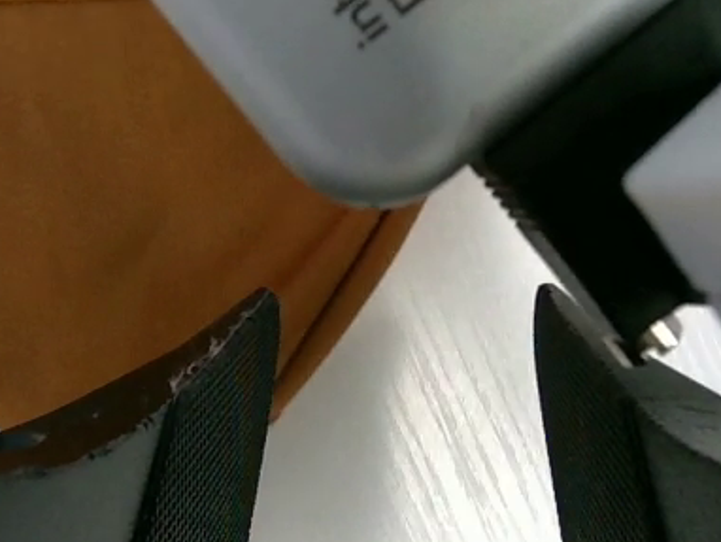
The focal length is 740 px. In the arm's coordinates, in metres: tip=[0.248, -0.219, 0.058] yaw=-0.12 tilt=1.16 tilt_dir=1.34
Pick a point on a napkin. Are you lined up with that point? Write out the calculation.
Napkin: at (17, 170)
Where the gripper would land, going straight down: (396, 303)
Error right in the image ≈ -0.083 m
Error up in the image ≈ 0.035 m
Image right, in the arm's axes = (cos(yaw), sin(yaw)) = (cos(-0.12), sin(-0.12)) = (0.993, -0.120)
Image up, in the arm's axes = (-sin(yaw), cos(yaw)) = (0.120, 0.993)
Move = error right × image right + error up × image up = -0.083 × (0.993, -0.120) + 0.035 × (0.120, 0.993) = (-0.078, 0.045) m
Goal = tip + move = (0.248, -0.219) + (-0.078, 0.045) = (0.170, -0.174) m
Distance to move = √((-0.078)² + 0.045²) = 0.090 m
Lined up (within 0.02 m)? 0.090 ≥ 0.02, so no
